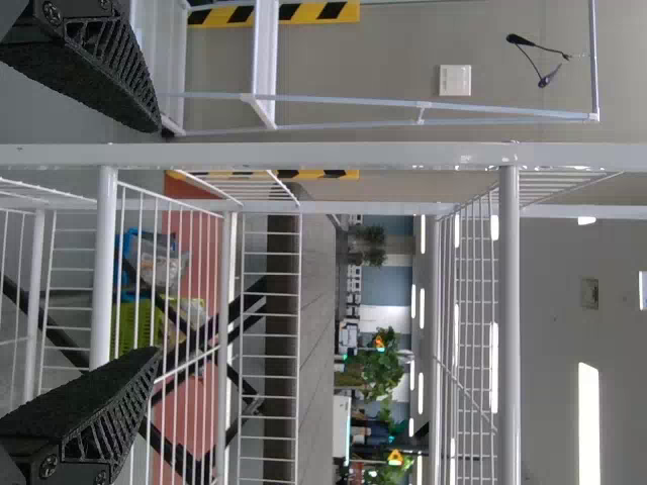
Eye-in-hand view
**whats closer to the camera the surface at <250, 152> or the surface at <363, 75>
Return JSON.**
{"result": "surface at <250, 152>"}

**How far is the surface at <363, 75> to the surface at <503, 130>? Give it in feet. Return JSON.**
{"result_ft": 1.9}

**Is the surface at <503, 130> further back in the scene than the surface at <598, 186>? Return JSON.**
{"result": false}

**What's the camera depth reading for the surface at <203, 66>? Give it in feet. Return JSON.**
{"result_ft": 5.5}

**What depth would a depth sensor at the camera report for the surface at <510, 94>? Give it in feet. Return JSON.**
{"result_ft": 4.9}

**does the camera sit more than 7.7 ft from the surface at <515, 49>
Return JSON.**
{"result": false}

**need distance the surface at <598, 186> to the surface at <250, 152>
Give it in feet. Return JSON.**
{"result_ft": 6.3}

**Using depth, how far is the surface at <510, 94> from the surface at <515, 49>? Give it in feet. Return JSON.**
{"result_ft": 0.6}

